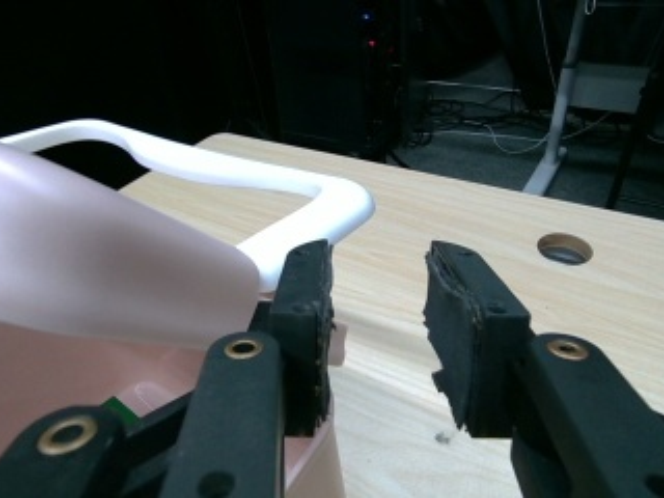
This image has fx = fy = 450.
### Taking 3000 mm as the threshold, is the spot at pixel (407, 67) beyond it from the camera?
no

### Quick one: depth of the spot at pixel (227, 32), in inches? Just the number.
58.1

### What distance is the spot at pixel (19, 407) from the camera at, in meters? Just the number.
0.284

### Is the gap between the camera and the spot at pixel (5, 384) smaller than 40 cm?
yes

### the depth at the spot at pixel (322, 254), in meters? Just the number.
0.094

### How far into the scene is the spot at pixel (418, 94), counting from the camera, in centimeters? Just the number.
186.9

